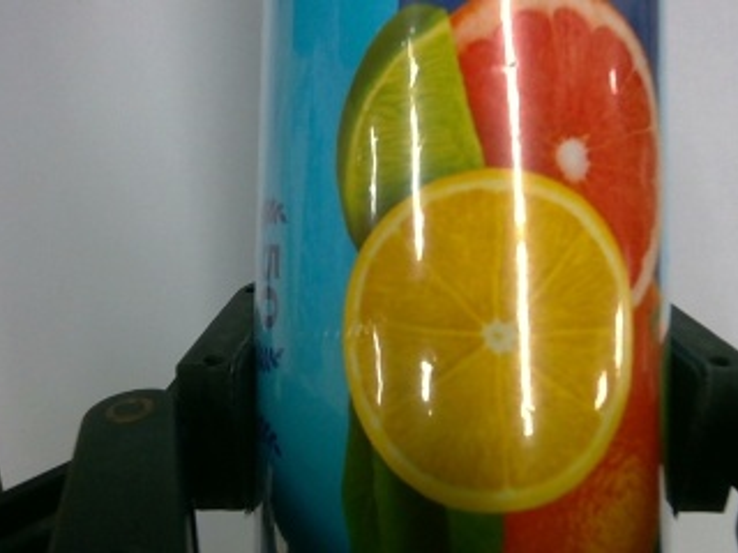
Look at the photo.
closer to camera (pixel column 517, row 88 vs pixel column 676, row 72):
pixel column 517, row 88
